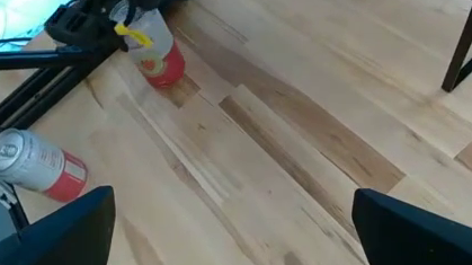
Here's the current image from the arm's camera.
the can seen at column 27, row 161 L-R distance from jaws: left: 22.4cm
tool tip to the can seen at column 27, row 161 along axis: 29.3cm
